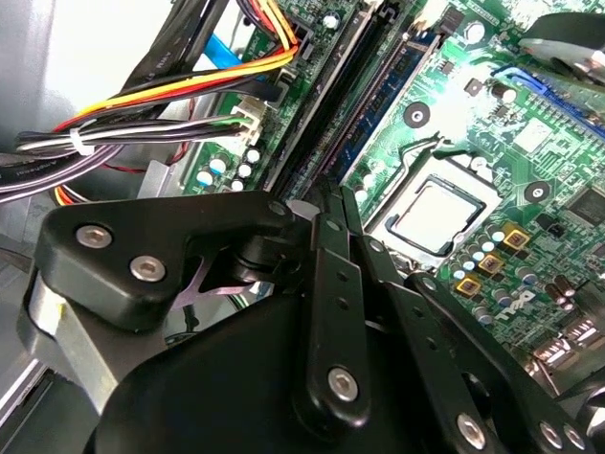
Relative to the camera, the spot at (135, 230) sits at a depth of 8.2 centimetres.
distance from the spot at (93, 243) to the spot at (135, 230) is roughly 1.0 centimetres
The spot at (436, 314) sits 11.6 centimetres from the camera.
The distance from the camera to the spot at (575, 412) exceeds that to the spot at (187, 197) by 8.5 centimetres.
When the spot at (93, 243) and the spot at (341, 130) are compared by camera distance, the farther is the spot at (341, 130).
The camera depth at the spot at (414, 151) is 18.1 centimetres.
